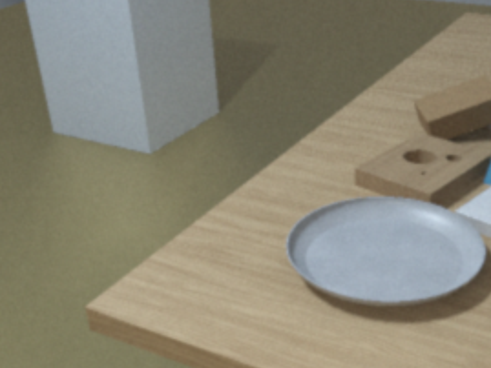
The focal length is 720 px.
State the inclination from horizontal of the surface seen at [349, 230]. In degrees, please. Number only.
2
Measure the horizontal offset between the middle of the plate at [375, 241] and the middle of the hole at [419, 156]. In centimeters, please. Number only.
20
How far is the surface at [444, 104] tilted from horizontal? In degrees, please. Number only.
17
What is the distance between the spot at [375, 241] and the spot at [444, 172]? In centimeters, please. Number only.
15
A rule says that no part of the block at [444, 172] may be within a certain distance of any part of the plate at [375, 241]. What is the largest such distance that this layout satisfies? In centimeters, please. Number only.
2
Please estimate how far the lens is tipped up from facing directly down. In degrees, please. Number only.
63
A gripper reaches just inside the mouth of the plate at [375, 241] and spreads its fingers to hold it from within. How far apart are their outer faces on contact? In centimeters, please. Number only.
19
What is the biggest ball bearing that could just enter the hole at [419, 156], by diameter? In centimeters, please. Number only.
4
